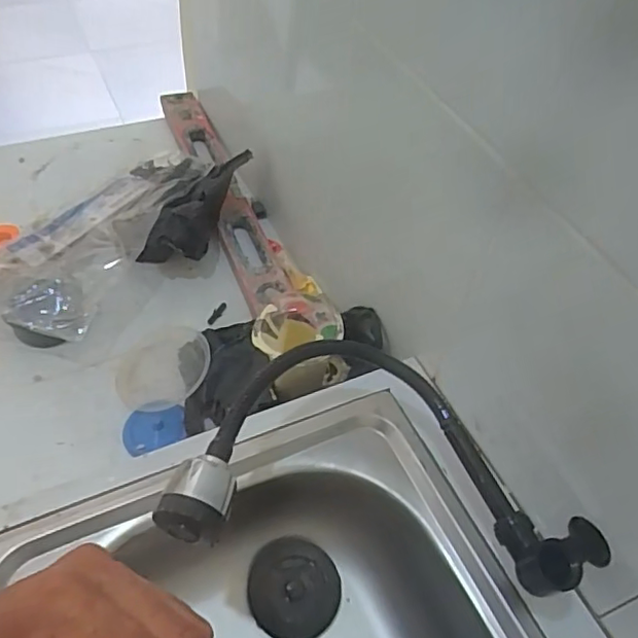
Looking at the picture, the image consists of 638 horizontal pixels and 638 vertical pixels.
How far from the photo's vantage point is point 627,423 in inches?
23.51

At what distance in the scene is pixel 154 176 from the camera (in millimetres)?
878

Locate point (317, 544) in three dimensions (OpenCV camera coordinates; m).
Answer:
(-0.002, 0.232, 0.611)

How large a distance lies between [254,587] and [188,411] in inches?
8.48

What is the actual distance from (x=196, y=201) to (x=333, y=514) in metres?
0.477

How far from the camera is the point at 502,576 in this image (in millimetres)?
511

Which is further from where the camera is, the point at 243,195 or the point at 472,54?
the point at 472,54

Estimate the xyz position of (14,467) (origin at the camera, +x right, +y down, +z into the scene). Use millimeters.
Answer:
(-345, 169, 677)

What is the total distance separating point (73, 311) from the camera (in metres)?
0.721

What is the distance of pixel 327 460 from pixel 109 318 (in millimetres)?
406

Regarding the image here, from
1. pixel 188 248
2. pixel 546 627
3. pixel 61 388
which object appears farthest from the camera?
pixel 188 248

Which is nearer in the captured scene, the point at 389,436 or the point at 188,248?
the point at 389,436

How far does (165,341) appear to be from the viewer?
0.779m

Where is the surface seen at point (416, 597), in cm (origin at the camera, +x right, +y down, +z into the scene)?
(9.6, 27.5, 58.8)

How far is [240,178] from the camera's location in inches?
38.13

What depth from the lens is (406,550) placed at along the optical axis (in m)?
0.601

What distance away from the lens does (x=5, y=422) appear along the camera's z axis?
0.706 metres

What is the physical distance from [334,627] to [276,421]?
212mm

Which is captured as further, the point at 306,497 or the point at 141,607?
the point at 306,497

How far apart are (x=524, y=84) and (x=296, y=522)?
1.127 metres

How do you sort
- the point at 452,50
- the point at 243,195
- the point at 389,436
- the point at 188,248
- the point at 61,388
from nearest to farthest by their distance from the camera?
the point at 389,436
the point at 61,388
the point at 188,248
the point at 243,195
the point at 452,50

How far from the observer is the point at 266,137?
1212 mm

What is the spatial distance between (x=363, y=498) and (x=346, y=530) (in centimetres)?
3.7
